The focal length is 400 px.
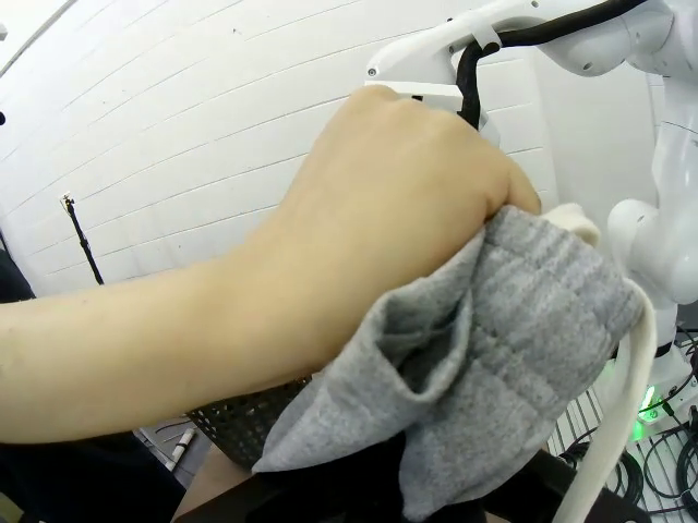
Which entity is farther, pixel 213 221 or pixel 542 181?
pixel 213 221

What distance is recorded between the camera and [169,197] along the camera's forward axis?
1.87m

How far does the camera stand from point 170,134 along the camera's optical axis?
172.6 centimetres

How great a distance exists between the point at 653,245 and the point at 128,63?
2.16 m

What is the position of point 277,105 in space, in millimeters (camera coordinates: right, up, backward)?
(-311, 712, -1616)

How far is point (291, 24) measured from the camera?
1460 millimetres

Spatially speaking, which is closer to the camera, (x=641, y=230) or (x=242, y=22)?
(x=641, y=230)

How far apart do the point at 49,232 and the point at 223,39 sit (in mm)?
1771

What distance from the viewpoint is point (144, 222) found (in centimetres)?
196.1

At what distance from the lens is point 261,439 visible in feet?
1.84

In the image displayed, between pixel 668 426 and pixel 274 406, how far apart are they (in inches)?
28.28

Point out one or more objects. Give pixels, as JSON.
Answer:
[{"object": "grey waistband", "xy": [514, 326]}, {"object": "white drawstring", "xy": [638, 369]}]

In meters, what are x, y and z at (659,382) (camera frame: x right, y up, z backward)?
(0.568, -0.212, -0.537)

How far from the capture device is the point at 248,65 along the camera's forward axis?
1554 millimetres

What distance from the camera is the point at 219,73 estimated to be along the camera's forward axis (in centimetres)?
157.8

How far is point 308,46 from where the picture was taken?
1.50m

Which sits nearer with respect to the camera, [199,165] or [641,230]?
[641,230]

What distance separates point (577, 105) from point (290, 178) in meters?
1.31
